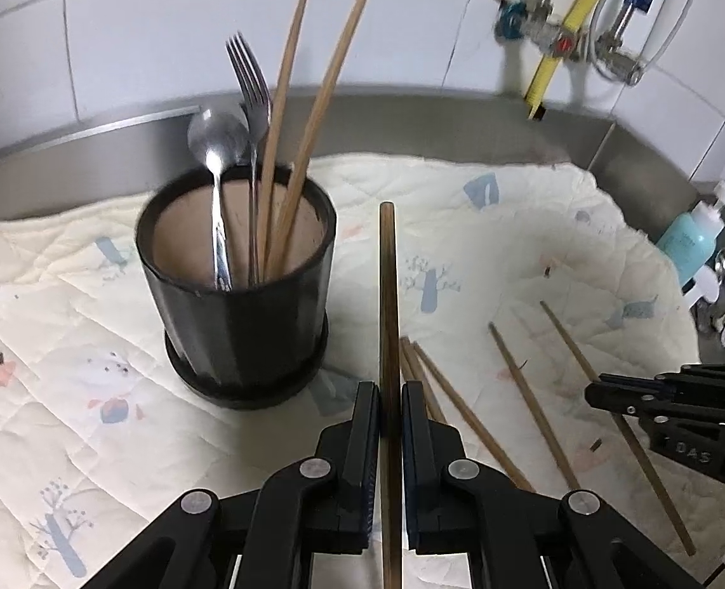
- the black utensil holder located at 241,330 depth estimate (inches): 6.9
- the fork located at 246,64 depth value (inches): 7.7
- camera depth of the spoon located at 209,141 (inches): 8.3
- measured depth of the blue bottle located at 688,243 (inches): 13.8
- the spot at pixel 531,301 distance to camera (inches): 13.1
- the spot at pixel 362,215 distance to camera (inches): 14.0
